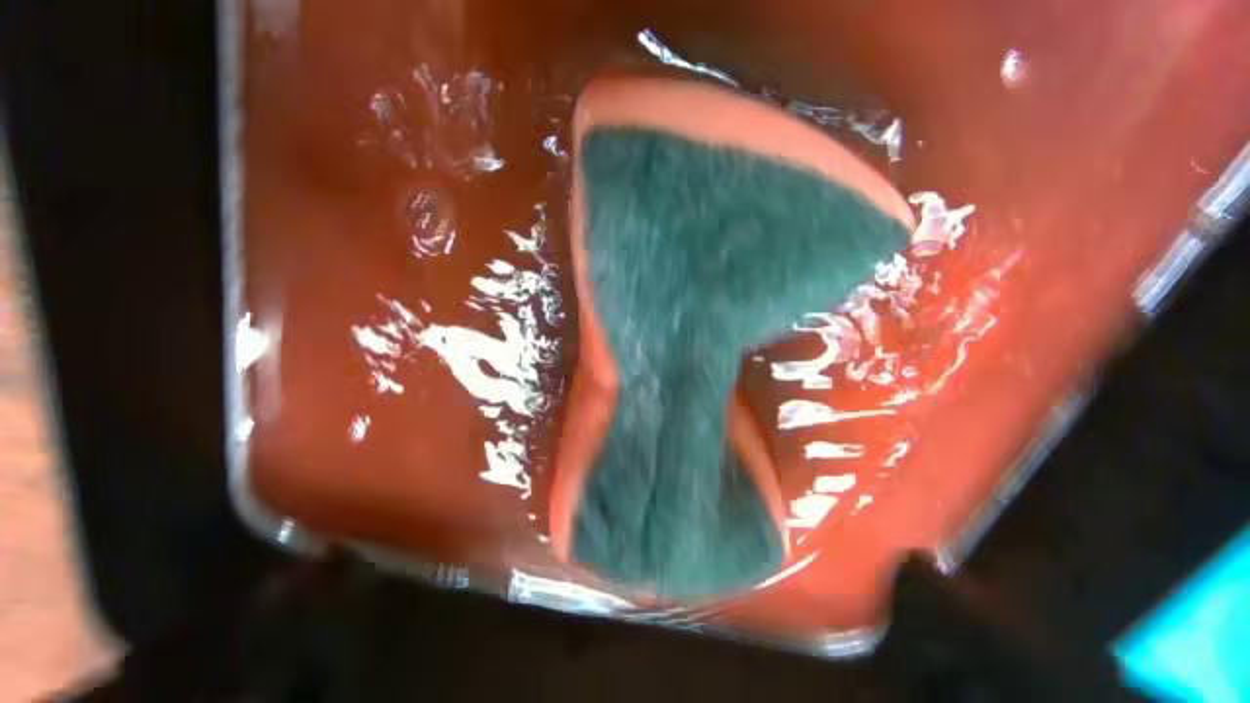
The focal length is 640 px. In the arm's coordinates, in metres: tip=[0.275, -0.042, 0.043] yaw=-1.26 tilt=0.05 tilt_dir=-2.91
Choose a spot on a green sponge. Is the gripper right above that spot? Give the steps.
Green sponge: at (713, 372)
Where the gripper would land: (623, 471)
Offset right in the picture ≈ 0.015 m
Offset up in the picture ≈ 0.021 m
Picture right, in the arm's axes = (cos(yaw), sin(yaw)) = (cos(-1.26), sin(-1.26)) = (0.306, -0.952)
Picture up, in the arm's axes = (-sin(yaw), cos(yaw)) = (0.952, 0.306)
Move = offset right * picture right + offset up * picture up = 0.015 * (0.306, -0.952) + 0.021 * (0.952, 0.306) = (0.025, -0.008) m
Goal = tip + move = (0.275, -0.042) + (0.025, -0.008) = (0.300, -0.050) m
Distance to move = sqrt(0.025^2 + (-0.008)^2) = 0.026 m
Lined up (within 0.02 m)? 0.026 >= 0.02, so no
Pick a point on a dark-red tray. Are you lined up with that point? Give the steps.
Dark-red tray: at (372, 233)
Where the gripper would land: (623, 471)
Offset right in the picture ≈ -0.048 m
Offset up in the picture ≈ 0.036 m
Picture right, in the arm's axes = (cos(yaw), sin(yaw)) = (cos(-1.26), sin(-1.26)) = (0.306, -0.952)
Picture up, in the arm's axes = (-sin(yaw), cos(yaw)) = (0.952, 0.306)
Move = offset right * picture right + offset up * picture up = -0.048 * (0.306, -0.952) + 0.036 * (0.952, 0.306) = (0.020, 0.057) m
Goal = tip + move = (0.275, -0.042) + (0.020, 0.057) = (0.295, 0.015) m
Distance to move = sqrt(0.020^2 + 0.057^2) = 0.060 m
Lined up (within 0.02 m)? 0.060 >= 0.02, so no
